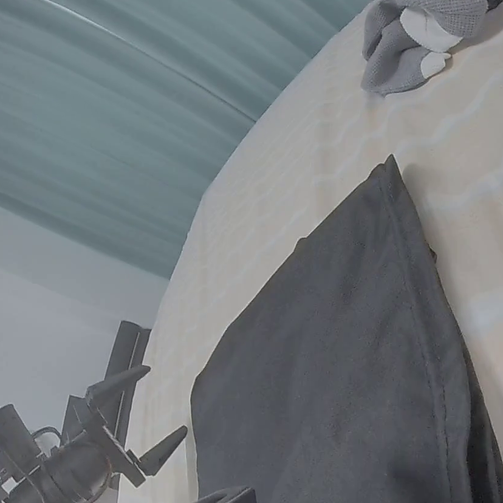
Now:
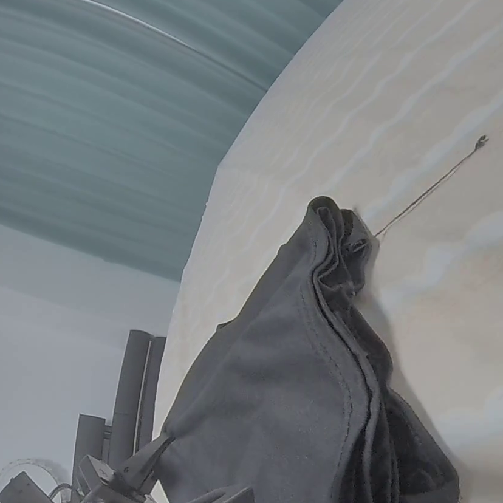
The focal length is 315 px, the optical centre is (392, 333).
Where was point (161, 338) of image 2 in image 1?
[147, 330]
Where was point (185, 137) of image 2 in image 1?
[179, 154]
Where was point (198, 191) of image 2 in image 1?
[190, 202]
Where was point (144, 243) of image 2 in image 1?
[138, 242]
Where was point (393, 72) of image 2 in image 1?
[251, 262]
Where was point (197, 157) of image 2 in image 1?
[189, 173]
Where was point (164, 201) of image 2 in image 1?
[159, 208]
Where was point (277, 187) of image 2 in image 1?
[201, 303]
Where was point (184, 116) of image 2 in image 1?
[179, 135]
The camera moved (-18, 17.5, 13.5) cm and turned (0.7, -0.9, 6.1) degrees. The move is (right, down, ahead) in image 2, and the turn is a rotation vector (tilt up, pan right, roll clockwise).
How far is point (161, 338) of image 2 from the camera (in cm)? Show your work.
Match in image 1: (147, 330)
Lens distortion: too large to triangulate
Estimated depth ≈ 193.2 cm
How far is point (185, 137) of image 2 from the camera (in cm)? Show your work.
Match in image 1: (179, 154)
Lens distortion: too large to triangulate
Estimated depth ≈ 129.3 cm
